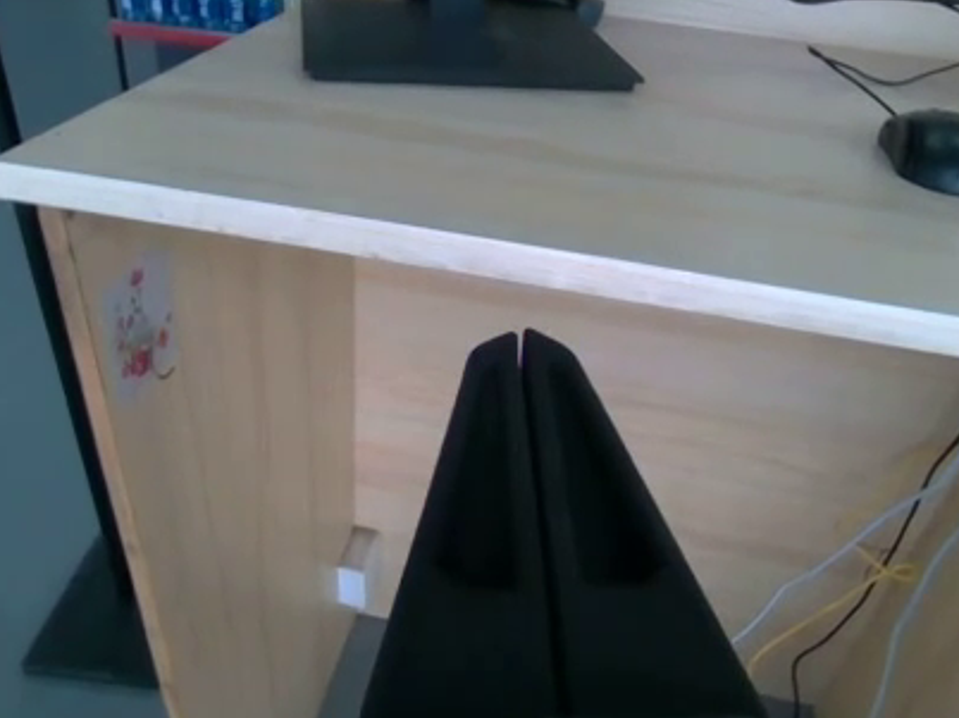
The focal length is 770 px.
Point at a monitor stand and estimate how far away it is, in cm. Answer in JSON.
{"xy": [452, 39], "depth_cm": 53.3}
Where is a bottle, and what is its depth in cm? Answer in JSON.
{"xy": [208, 17], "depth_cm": 126.7}
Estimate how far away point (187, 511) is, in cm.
56.1
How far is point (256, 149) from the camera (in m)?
0.349
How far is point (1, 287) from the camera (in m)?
1.730
